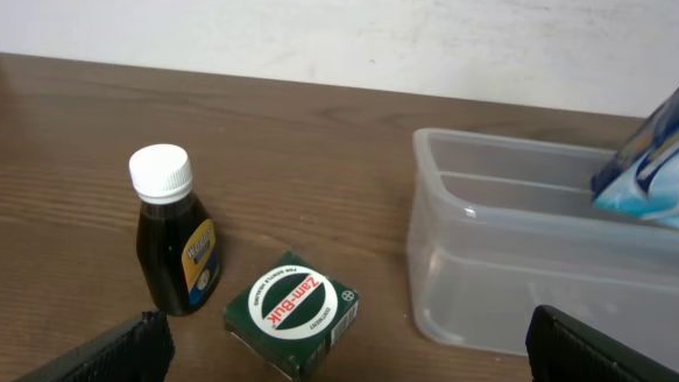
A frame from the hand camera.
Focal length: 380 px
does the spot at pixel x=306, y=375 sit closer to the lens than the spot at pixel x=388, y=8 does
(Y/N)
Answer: Y.
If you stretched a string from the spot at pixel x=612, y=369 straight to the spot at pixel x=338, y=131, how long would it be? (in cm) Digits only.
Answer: 42.7
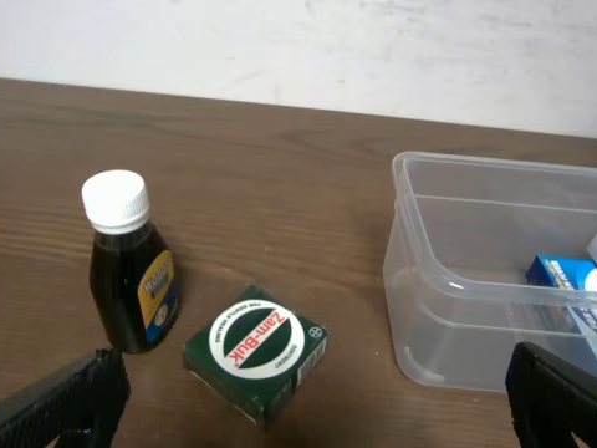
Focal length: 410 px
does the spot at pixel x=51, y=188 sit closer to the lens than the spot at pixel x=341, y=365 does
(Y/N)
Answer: N.
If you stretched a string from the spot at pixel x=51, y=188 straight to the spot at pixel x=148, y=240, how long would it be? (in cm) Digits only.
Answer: 23.1
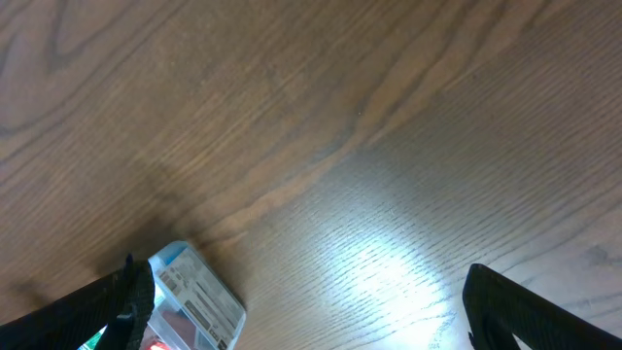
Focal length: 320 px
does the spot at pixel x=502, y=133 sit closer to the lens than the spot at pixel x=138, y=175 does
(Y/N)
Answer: Y.
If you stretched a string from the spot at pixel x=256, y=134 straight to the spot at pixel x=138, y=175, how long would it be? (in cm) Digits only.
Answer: 13.0
